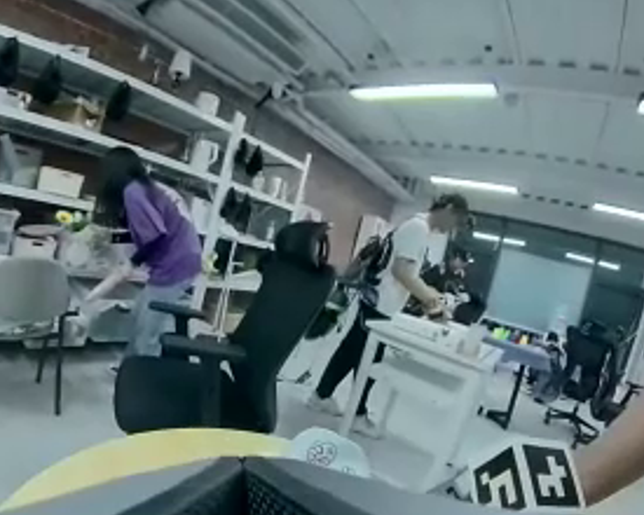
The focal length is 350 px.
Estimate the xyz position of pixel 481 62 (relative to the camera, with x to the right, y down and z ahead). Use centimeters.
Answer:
(140.1, -165.0, 282.6)

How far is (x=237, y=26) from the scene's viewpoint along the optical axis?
2.51m

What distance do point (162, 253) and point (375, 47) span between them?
2663 millimetres

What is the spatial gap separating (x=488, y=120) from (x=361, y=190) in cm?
239.1

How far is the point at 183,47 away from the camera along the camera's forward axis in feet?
9.30

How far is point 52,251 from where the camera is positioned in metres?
1.71

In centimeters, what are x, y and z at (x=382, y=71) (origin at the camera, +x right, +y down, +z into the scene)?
(63.3, -178.5, 328.8)

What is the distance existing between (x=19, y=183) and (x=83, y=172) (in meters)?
0.79

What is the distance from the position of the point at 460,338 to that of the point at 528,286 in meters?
4.40

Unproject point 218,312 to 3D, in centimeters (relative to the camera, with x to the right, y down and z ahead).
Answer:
(-91.3, 49.4, 303.5)

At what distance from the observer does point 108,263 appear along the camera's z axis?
197.0 cm

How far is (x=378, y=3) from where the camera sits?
2.40 metres

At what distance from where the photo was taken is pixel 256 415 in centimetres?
116.4

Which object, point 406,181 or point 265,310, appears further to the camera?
point 406,181

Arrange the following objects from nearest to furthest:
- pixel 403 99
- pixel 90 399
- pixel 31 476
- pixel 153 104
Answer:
pixel 31 476, pixel 90 399, pixel 153 104, pixel 403 99

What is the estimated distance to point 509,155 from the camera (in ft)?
14.87

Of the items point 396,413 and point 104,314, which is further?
point 396,413

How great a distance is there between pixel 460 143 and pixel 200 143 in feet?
11.43

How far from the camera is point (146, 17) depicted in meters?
2.39

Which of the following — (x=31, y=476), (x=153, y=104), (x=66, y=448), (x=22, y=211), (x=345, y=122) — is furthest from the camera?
(x=345, y=122)

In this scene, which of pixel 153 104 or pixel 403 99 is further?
pixel 403 99

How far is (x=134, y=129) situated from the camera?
103.85 inches

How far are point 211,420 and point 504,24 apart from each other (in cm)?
299.0
